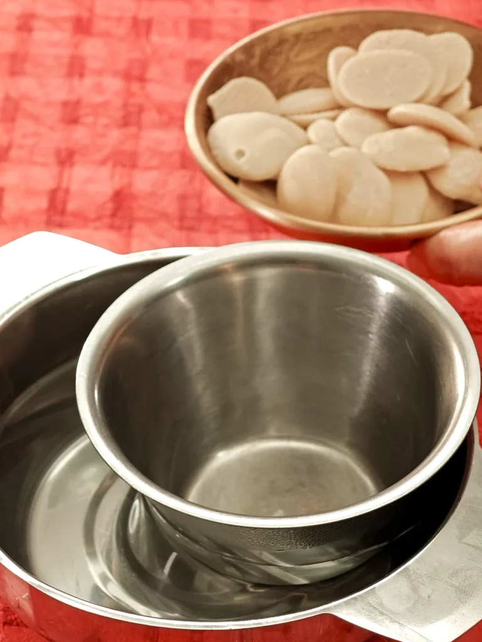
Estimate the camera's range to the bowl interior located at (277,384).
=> around 11 in
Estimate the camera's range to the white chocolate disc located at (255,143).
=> around 12 in
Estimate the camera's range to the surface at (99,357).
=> around 10 in
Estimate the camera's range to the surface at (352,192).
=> around 12 in
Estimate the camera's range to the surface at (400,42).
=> around 13 in
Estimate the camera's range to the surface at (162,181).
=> around 14 in
